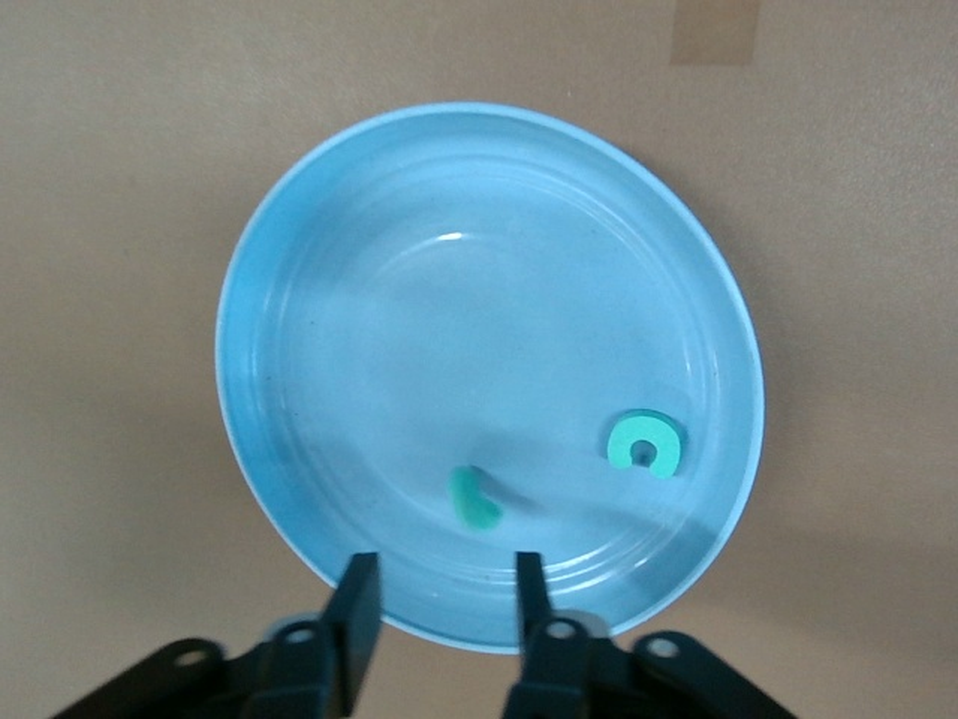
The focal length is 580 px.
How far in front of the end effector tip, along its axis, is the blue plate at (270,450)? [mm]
Approximately 76 millimetres

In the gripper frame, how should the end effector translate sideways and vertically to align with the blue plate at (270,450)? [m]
Left 0.078 metres / up 0.021 metres

